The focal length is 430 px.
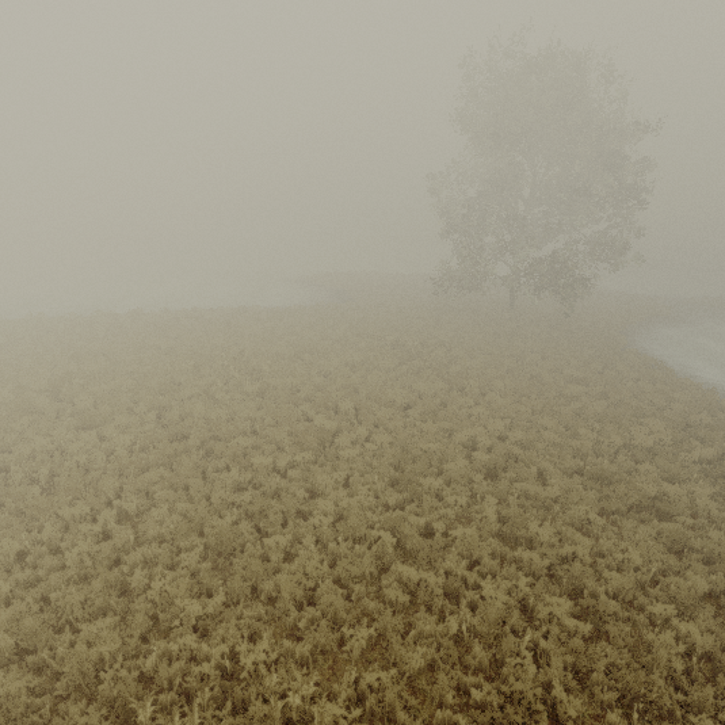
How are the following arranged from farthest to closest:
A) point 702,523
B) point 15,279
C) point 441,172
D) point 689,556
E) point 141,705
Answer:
point 15,279
point 441,172
point 702,523
point 689,556
point 141,705

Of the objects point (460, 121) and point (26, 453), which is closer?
point (26, 453)

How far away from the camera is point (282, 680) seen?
664 centimetres

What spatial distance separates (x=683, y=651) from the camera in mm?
7653

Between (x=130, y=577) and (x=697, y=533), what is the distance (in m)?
12.7

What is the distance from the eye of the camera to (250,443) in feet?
44.4

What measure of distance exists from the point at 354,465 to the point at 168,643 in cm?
624

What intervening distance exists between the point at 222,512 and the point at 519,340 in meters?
20.7

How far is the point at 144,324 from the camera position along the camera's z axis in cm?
2596

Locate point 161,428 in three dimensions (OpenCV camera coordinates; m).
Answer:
(-6.82, 2.23, 14.62)

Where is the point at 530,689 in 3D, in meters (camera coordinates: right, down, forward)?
(2.67, 5.19, 7.17)

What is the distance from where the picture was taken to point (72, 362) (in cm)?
1884

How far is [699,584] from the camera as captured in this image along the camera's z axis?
9.15 metres

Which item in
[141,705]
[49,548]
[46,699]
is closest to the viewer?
[141,705]

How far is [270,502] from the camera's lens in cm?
1064

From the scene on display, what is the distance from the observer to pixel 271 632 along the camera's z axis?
7628 millimetres

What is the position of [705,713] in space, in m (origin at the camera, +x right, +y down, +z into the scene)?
(5.23, 5.35, 6.96)

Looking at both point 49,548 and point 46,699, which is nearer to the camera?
point 46,699

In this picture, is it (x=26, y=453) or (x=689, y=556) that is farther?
(x=26, y=453)

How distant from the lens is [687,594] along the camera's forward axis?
8.68 meters
